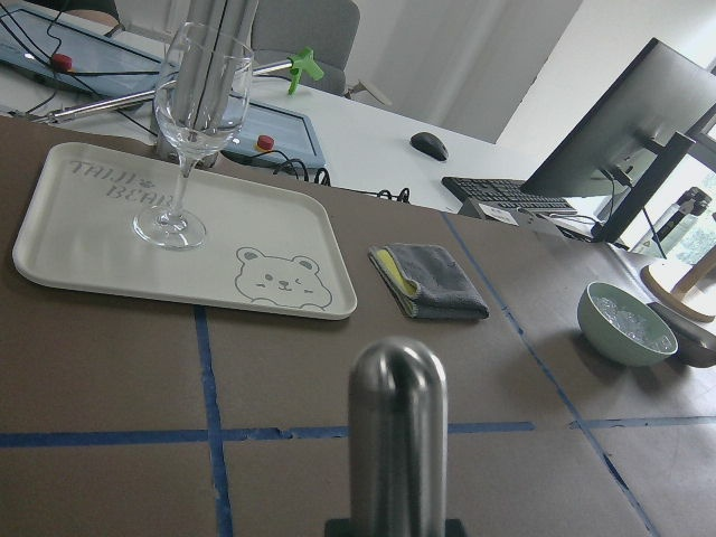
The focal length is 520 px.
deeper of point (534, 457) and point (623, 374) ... point (623, 374)
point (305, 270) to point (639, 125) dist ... 0.791 m
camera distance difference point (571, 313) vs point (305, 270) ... 0.183 m
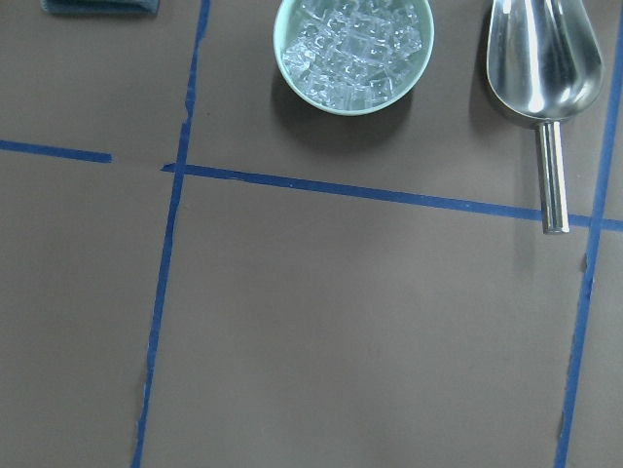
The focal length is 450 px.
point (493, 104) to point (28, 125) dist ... 0.463 m
